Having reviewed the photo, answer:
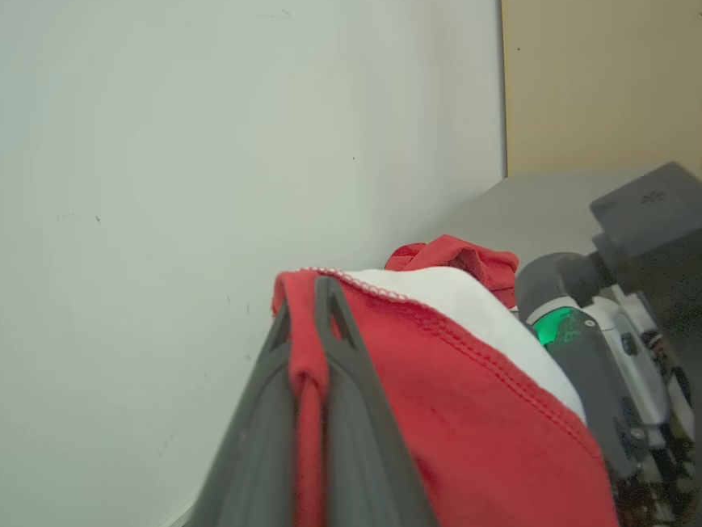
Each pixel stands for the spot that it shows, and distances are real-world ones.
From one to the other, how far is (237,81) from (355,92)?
0.226 metres

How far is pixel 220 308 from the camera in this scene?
27.25 inches

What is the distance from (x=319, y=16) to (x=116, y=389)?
713 mm

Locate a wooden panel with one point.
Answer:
(639, 66)

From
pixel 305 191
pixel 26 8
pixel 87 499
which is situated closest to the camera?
pixel 26 8

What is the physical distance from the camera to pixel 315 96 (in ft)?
2.348

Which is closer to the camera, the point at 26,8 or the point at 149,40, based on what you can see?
the point at 26,8

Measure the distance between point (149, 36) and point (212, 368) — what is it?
54.5 cm

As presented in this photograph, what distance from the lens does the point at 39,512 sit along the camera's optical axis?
0.482 m

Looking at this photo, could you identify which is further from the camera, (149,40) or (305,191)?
(305,191)

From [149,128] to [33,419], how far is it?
1.444 feet

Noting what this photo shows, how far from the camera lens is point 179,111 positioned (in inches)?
23.16

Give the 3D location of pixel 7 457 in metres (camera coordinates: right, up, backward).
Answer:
(-0.451, -0.257, -0.447)

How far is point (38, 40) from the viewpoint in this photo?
0.431 metres

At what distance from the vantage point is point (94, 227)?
511 millimetres

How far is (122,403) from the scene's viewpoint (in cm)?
56.6

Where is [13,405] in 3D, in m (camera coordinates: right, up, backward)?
(-0.439, -0.185, -0.449)

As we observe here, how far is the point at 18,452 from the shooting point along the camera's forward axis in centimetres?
45.8
